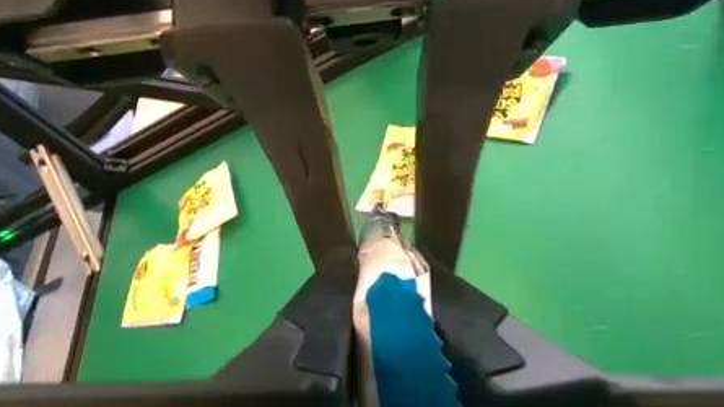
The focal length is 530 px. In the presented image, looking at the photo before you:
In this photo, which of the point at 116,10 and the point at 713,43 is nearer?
the point at 116,10

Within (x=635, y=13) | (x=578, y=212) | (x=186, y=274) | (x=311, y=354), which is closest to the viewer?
(x=311, y=354)

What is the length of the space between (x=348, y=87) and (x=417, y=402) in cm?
48.6

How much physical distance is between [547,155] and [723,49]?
132 millimetres

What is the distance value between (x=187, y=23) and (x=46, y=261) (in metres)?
2.480

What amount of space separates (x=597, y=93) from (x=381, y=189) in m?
0.174

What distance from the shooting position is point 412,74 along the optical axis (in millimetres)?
496

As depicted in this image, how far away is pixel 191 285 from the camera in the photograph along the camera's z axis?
1.561 feet

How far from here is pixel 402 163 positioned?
0.431 metres

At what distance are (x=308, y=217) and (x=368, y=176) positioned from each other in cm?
33.4

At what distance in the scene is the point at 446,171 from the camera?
11.7 centimetres

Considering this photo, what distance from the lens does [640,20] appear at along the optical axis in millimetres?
151

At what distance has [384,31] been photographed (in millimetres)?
142

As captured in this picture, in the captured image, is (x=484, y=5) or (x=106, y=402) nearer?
(x=106, y=402)

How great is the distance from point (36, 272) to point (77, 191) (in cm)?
191.0

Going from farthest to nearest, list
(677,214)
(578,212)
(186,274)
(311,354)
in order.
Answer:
(186,274) > (578,212) > (677,214) > (311,354)

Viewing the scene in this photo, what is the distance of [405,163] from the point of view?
16.89 inches

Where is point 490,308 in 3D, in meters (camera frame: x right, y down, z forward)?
(0.018, 0.015, 0.078)

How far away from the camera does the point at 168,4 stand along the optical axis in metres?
0.125

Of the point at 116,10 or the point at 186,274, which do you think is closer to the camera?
the point at 116,10

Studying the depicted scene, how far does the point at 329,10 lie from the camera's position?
0.127 metres

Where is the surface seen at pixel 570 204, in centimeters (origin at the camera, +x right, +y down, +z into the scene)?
(13.6, 0.0, 35.4)

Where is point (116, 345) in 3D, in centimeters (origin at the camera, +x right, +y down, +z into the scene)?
(-23.3, 13.4, 49.1)
